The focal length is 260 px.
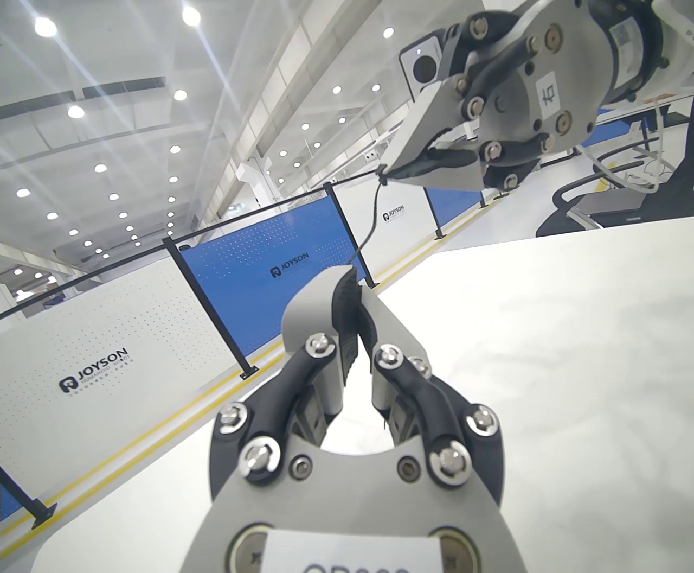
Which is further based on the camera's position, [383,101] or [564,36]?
[383,101]

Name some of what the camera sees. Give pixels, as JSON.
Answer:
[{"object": "zip tie", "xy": [374, 219]}]

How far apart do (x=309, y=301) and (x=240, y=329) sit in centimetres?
216.6

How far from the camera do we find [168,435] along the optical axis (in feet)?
5.425

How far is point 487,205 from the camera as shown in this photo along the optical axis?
12.568 ft

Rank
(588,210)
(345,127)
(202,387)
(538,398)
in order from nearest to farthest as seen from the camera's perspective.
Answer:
1. (538,398)
2. (588,210)
3. (202,387)
4. (345,127)

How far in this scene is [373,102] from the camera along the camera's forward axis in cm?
545.0

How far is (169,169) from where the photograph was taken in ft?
16.643

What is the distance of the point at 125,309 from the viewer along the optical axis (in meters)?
1.604

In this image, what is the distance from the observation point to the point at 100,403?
150.5cm

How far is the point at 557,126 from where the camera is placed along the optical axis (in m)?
0.126

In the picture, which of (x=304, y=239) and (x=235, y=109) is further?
(x=235, y=109)

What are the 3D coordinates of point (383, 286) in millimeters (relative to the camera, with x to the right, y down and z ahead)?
(318, -2, 2720)

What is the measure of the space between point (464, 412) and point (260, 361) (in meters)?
2.303

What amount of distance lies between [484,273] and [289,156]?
22.150 ft

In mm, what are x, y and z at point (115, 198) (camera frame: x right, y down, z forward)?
(-4688, -1735, 4851)

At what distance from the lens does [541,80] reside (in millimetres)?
113

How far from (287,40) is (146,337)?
16.422 feet
